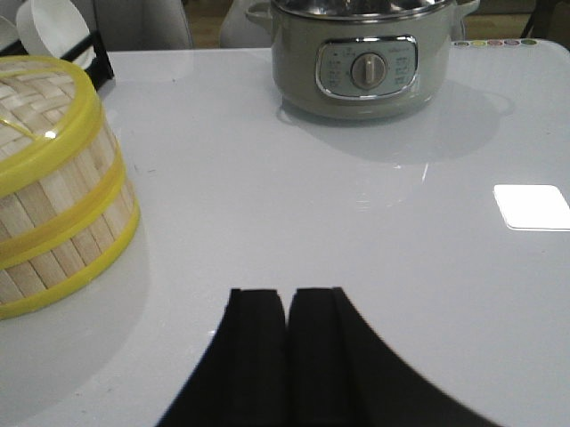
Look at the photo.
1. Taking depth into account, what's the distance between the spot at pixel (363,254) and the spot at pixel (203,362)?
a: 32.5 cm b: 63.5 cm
a
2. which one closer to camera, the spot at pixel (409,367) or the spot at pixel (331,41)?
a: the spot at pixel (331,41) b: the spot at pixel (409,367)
b
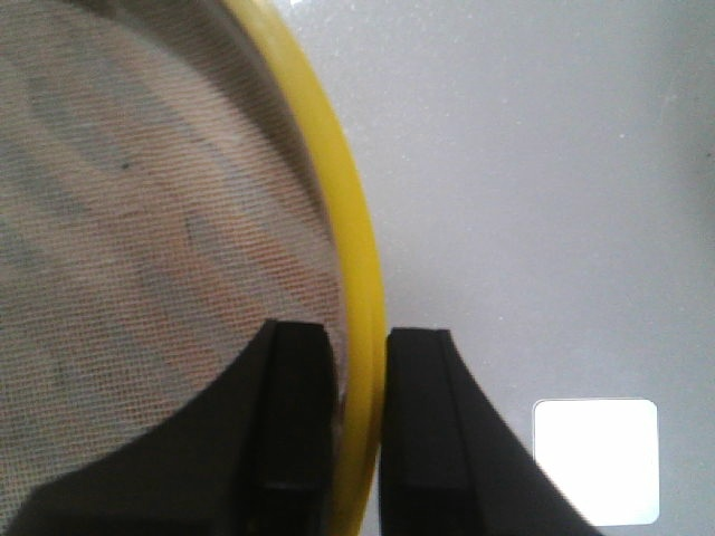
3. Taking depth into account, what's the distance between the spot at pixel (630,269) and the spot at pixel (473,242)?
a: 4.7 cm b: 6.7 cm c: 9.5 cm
a
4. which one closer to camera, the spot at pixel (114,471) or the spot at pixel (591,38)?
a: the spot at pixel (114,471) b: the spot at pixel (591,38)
a
